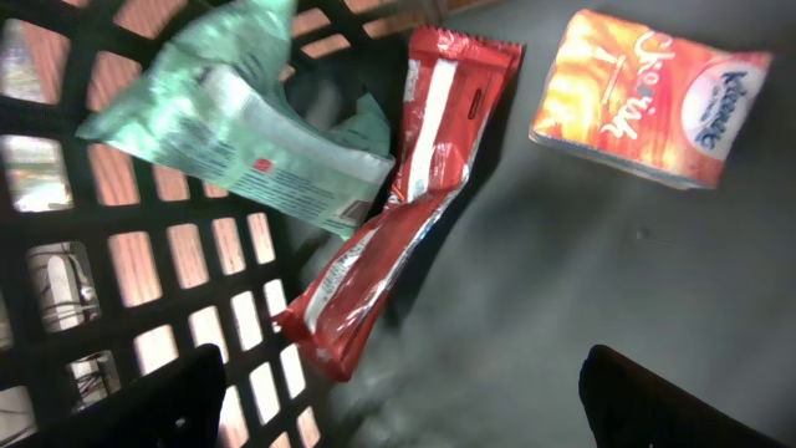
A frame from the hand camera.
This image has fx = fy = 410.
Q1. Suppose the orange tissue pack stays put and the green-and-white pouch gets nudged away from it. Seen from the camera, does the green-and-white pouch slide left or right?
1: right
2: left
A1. 2

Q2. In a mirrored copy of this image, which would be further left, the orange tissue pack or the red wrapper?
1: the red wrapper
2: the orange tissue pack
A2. 2

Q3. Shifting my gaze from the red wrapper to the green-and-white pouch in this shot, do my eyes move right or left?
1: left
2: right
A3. 1

